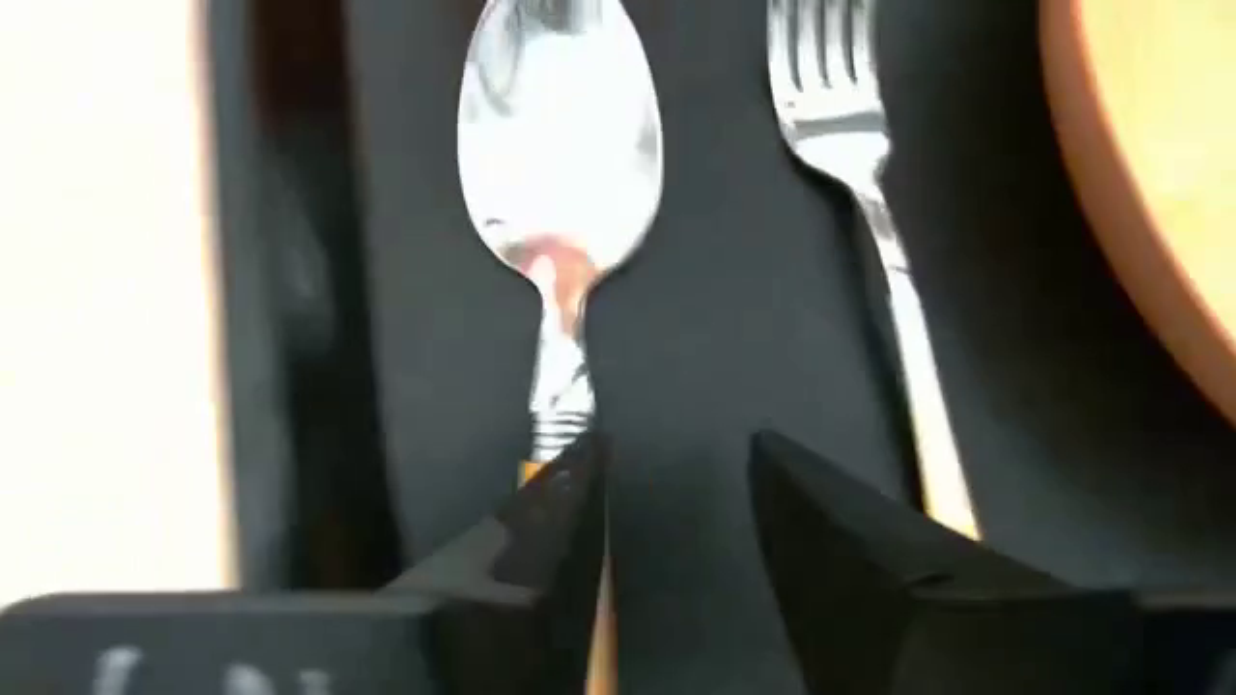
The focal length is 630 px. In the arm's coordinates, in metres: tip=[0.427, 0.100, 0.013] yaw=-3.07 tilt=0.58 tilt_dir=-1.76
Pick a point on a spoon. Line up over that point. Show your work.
Spoon: at (561, 157)
Spot straight below the gripper: (661, 466)
Gap right in the image ≈ -0.021 m
Gap up in the image ≈ 0.065 m
Image right, in the arm's axes = (cos(yaw), sin(yaw)) = (cos(-3.07), sin(-3.07)) = (-0.997, -0.072)
Image up, in the arm's axes = (-sin(yaw), cos(yaw)) = (0.072, -0.997)
Move = gap right × image right + gap up × image up = -0.021 × (-0.997, -0.072) + 0.065 × (0.072, -0.997) = (0.026, -0.063) m
New position = tip + move = (0.427, 0.100) + (0.026, -0.063) = (0.453, 0.037) m
Distance to move = √(0.026² + (-0.063)²) = 0.068 m
Lined up before moving (within 0.02 m)? 0.068 ≥ 0.02, so no
